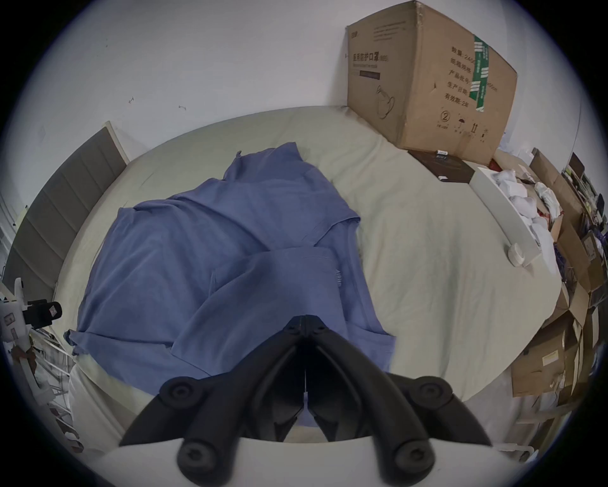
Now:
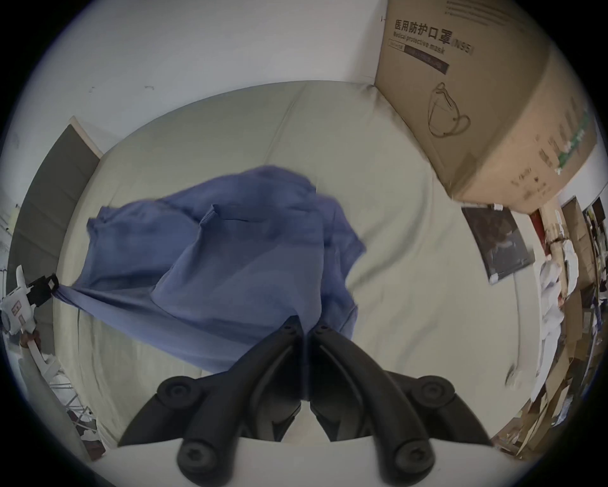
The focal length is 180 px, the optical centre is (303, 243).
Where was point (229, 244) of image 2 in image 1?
[260, 159]
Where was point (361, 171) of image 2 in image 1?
[334, 138]
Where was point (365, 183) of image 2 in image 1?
[337, 142]
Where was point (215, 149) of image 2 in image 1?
[243, 138]
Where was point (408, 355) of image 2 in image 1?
[382, 201]
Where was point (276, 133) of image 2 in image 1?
[282, 129]
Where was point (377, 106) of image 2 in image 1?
[347, 114]
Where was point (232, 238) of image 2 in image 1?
[262, 157]
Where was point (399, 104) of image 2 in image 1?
[362, 111]
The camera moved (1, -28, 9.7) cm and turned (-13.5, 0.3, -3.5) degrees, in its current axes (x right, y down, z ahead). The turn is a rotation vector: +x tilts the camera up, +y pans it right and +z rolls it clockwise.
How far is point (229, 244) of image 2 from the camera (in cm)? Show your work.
Match in image 1: (260, 159)
Lens distortion: too large to triangulate
Estimated depth ~ 22.0 cm
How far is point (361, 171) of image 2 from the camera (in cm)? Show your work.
Match in image 1: (334, 138)
Lens distortion: too large to triangulate
Estimated depth ~ 29.1 cm
